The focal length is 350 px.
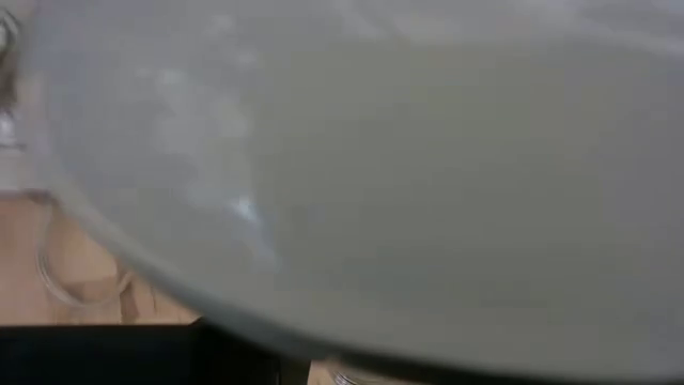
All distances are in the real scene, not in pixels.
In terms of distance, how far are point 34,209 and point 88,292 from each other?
6.6cm

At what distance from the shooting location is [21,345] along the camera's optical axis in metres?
0.034

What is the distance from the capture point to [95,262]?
22.9 cm

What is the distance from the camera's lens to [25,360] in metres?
0.035

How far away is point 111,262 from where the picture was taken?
0.761ft

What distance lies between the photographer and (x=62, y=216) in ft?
0.752

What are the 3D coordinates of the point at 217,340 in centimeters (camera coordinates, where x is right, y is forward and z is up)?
(-1.4, 3.7, -1.6)

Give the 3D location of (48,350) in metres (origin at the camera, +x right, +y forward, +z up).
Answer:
(-0.030, 0.034, -0.016)

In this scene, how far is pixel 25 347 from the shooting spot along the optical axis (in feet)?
0.112

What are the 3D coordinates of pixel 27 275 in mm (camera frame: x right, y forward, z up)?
(-204, 219, -52)

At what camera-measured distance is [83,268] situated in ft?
0.743

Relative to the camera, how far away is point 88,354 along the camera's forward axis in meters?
0.034

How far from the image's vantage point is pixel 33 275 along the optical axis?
8.65 inches
